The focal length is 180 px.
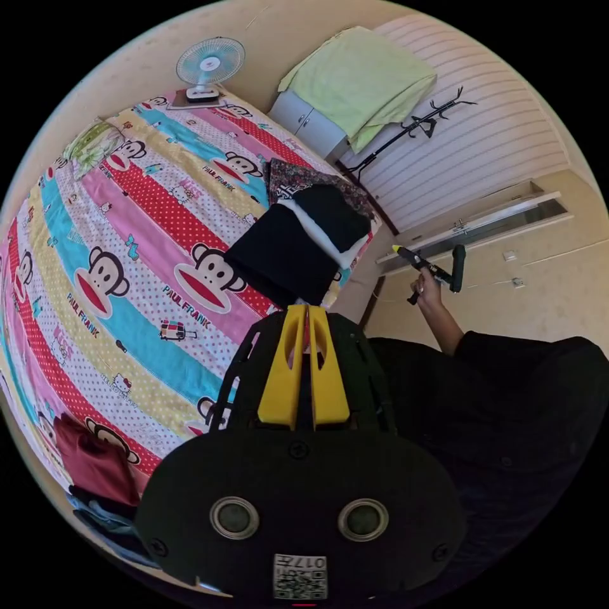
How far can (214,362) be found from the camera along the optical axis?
0.44 meters

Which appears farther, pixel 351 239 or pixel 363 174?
pixel 363 174

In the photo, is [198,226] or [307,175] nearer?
[198,226]

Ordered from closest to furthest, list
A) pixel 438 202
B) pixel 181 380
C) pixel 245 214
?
pixel 181 380 < pixel 245 214 < pixel 438 202

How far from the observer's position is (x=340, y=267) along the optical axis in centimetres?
63.0

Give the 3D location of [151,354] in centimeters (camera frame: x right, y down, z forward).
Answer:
(-40.3, 11.2, 34.7)

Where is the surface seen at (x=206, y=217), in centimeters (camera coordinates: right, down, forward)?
(-32.0, -29.1, 46.5)

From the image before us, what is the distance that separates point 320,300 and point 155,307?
1.591 ft

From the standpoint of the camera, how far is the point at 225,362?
0.45 m

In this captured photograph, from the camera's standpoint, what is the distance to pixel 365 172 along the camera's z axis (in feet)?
5.70

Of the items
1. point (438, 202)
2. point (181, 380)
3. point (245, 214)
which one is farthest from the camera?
point (438, 202)

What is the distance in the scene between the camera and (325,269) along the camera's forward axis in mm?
587

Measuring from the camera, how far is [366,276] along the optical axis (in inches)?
72.33

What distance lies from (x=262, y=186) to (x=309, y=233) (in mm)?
286

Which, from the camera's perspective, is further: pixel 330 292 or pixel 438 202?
pixel 438 202

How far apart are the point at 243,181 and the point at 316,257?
412 millimetres

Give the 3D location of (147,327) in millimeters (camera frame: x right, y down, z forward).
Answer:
(-419, 44, 352)

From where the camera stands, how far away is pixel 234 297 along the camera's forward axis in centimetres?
49.0

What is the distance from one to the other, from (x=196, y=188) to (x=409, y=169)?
213.7 cm

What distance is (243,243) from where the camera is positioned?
0.48m

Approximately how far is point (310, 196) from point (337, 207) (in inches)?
4.74

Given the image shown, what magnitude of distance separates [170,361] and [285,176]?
771 mm

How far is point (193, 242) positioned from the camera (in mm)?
440
